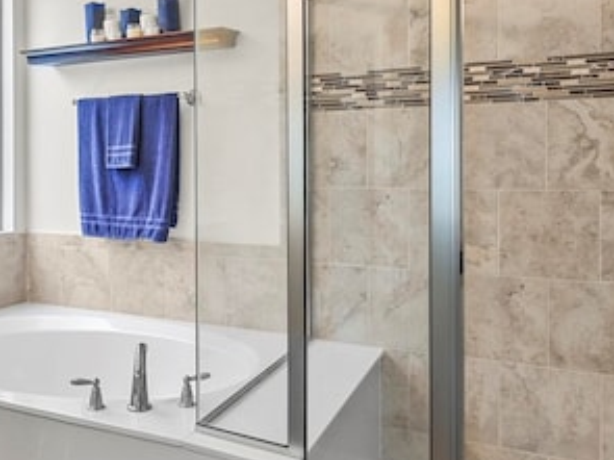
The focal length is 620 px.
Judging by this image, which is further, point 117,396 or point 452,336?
point 117,396

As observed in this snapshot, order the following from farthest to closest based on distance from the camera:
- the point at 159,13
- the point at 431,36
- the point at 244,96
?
the point at 159,13
the point at 244,96
the point at 431,36

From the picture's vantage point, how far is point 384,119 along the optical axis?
1.49 m

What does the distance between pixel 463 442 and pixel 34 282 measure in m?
2.17

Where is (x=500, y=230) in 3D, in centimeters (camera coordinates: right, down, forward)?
(61, -1, 212)

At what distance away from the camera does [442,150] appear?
1.34m

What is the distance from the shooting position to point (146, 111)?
8.25ft

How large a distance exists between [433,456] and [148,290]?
5.15 feet

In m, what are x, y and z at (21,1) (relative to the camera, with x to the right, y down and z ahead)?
(-1.38, -1.11, 2.72)

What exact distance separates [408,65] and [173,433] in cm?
106

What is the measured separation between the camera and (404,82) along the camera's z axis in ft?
4.69

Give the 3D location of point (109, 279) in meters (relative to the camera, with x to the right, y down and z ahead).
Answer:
(-0.90, 0.22, 2.73)

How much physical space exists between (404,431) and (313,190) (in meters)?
0.60

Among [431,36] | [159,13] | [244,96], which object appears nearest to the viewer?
[431,36]

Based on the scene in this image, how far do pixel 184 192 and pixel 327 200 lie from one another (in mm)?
1155

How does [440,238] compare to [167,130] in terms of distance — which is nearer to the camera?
[440,238]

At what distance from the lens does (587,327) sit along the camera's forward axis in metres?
2.07

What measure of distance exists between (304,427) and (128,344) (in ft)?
4.00

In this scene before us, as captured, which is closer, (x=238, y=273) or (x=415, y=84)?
(x=415, y=84)

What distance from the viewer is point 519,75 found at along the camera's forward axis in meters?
2.04

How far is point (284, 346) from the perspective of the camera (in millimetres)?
1638

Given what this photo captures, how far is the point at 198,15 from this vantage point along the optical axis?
1825 millimetres

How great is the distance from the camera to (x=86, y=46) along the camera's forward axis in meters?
2.48
